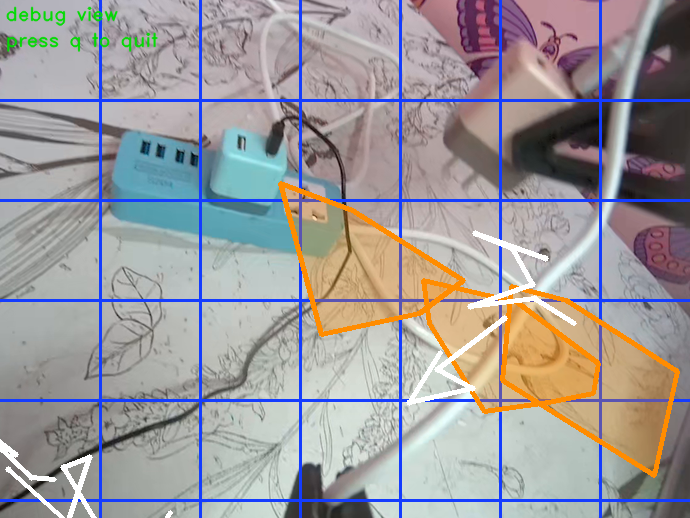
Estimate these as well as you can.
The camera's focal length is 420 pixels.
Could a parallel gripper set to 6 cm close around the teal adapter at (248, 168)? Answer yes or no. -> yes
